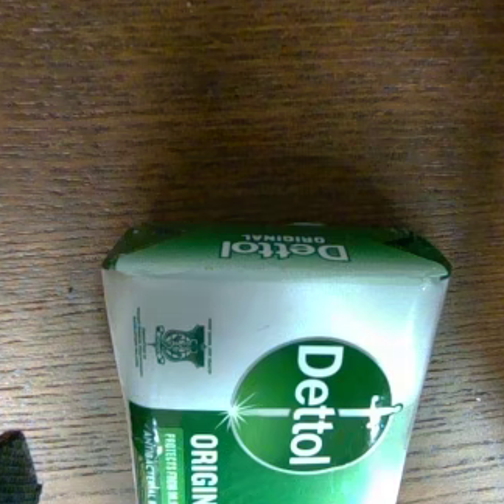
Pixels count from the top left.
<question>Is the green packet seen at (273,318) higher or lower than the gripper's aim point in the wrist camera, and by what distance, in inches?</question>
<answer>up: 1.2 inches</answer>
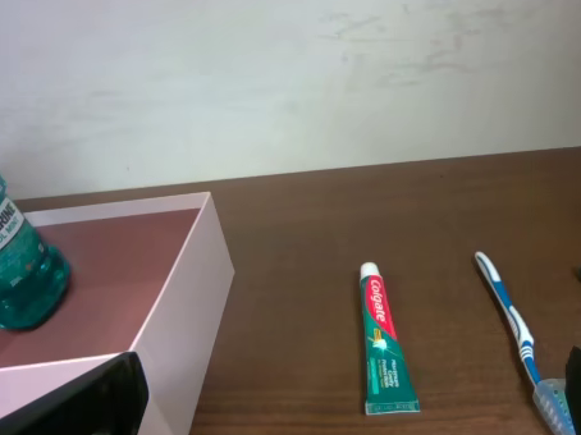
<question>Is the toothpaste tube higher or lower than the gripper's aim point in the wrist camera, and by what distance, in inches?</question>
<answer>down: 5.6 inches</answer>
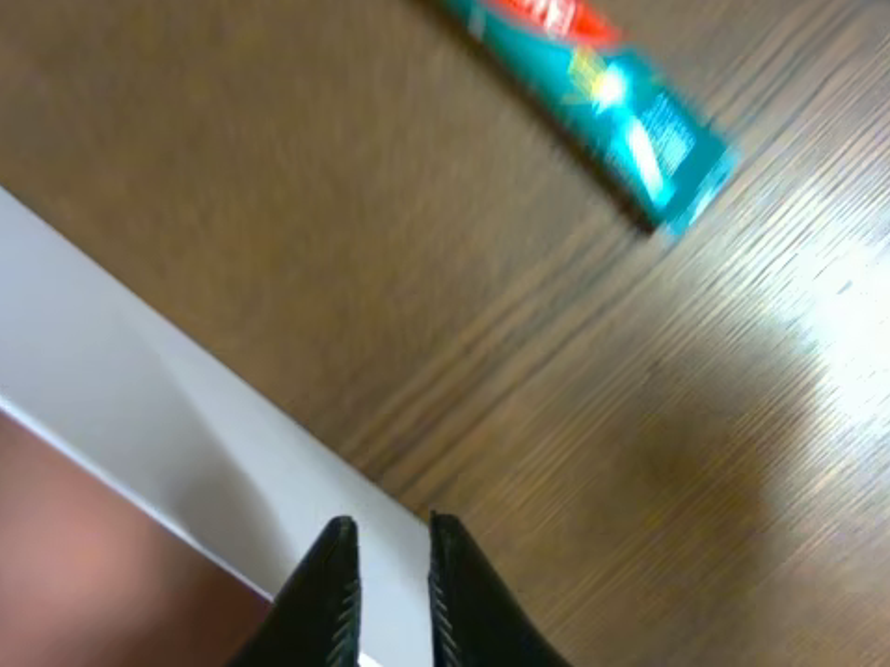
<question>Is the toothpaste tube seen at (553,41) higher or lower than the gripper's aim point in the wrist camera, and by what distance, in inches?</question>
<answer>up: 2.8 inches</answer>
